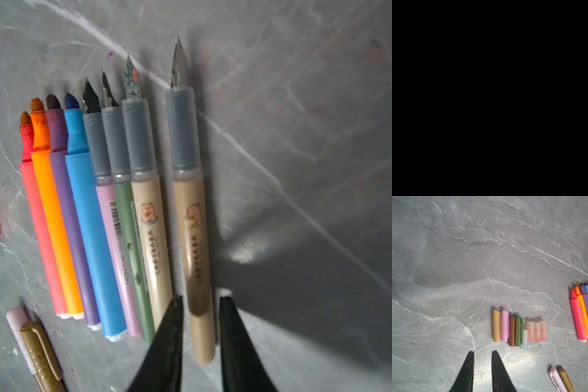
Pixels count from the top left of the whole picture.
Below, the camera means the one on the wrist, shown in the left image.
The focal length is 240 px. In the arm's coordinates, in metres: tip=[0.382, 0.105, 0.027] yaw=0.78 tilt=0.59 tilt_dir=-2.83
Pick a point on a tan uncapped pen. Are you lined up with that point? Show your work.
Tan uncapped pen: pixel (191, 205)
Spot straight below the gripper: (205, 297)
Error right in the image ≈ -0.004 m
Error up in the image ≈ 0.040 m
Image right, in the arm's axes = (cos(yaw), sin(yaw)) = (cos(0.78), sin(0.78)) = (0.711, 0.703)
Image up, in the arm's axes = (-sin(yaw), cos(yaw)) = (-0.703, 0.711)
Move = error right × image right + error up × image up = -0.004 × (0.711, 0.703) + 0.040 × (-0.703, 0.711) = (-0.031, 0.026) m
Target = tip + move = (0.382, 0.105) + (-0.031, 0.026) = (0.351, 0.131) m
Length of the move = √((-0.031)² + 0.026²) = 0.040 m
Lined up (within 0.02 m)? 0.040 ≥ 0.02, so no
